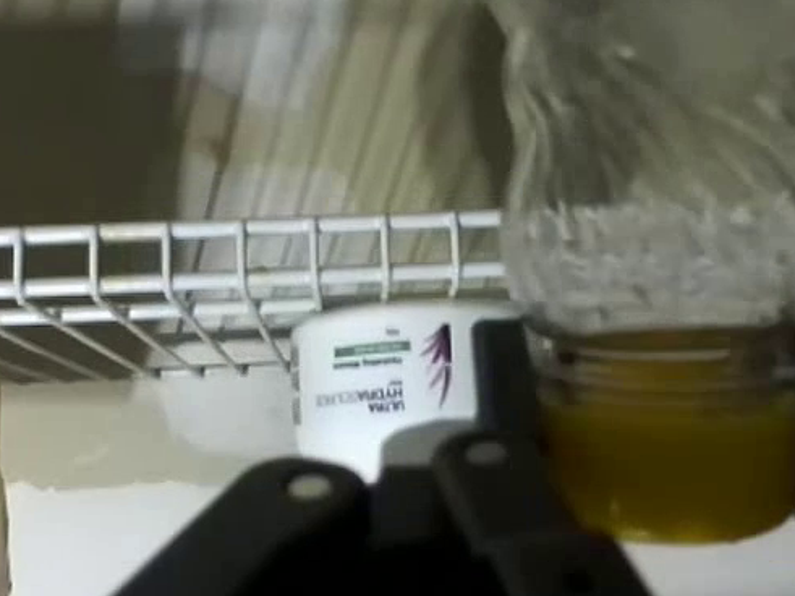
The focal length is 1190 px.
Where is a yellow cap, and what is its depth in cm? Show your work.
Pixel: (674, 447)
Opposite edges: (666, 331), (671, 543)
Size in pixels = √((671 - 666)² + (543 - 331)²) = 212 px
Real size ≈ 2.7 cm
Depth = focal length × real size / size in pixels = 1190 × 2.7 / 212 = 15.2 cm
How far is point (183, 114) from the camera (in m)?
0.725
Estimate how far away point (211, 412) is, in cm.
72.9
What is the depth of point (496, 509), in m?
0.113
